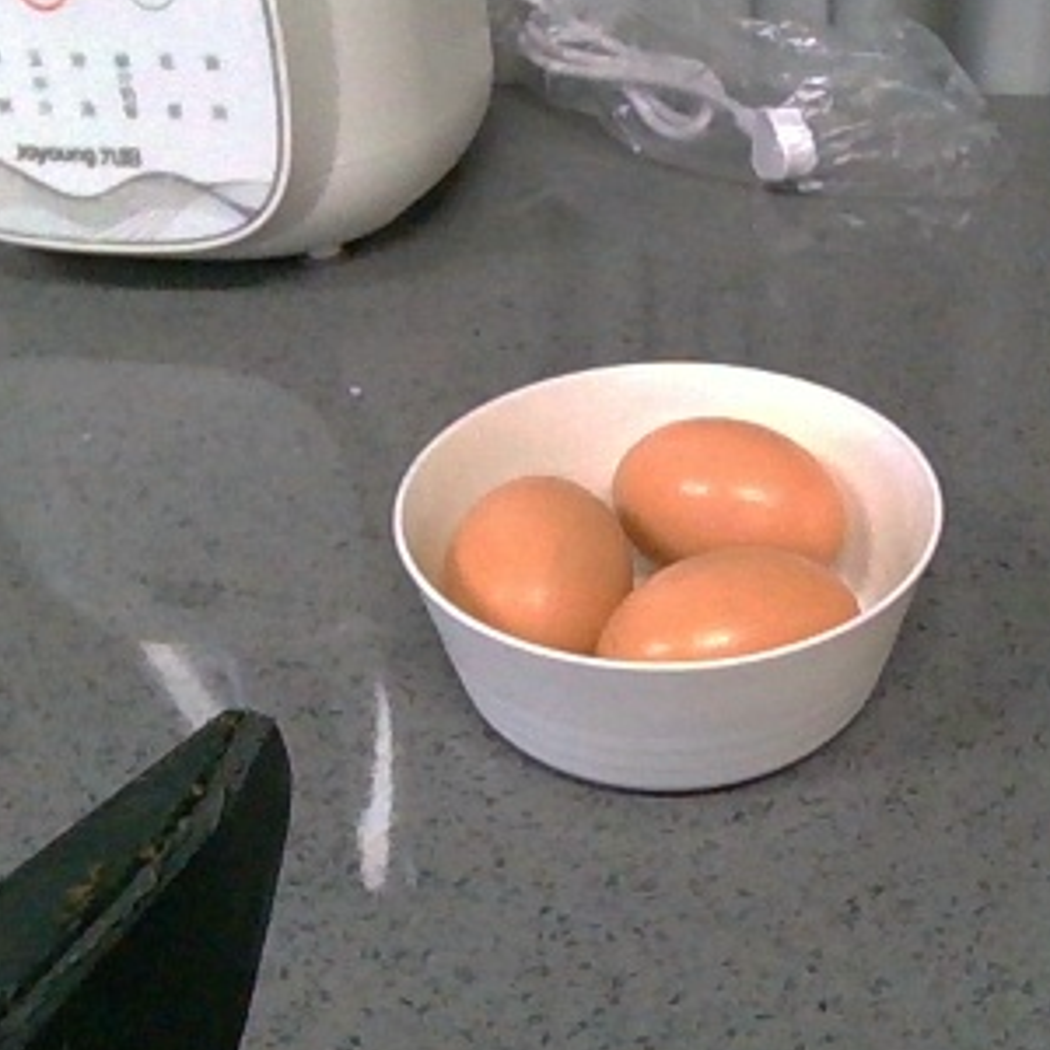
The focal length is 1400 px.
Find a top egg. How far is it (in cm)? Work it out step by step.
Pixel: (705, 481)
Edge pixels: (614, 490), (838, 490)
Size in pixels = 838 - 614 = 224 px
True size ~ 5.4 cm
Depth = focal length * true size / size in pixels = 1400 * 5.4 / 224 = 33.8 cm
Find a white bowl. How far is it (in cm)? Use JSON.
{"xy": [607, 719], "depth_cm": 27.1}
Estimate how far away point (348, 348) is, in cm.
47.3
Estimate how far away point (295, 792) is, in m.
0.292
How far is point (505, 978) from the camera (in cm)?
25.2
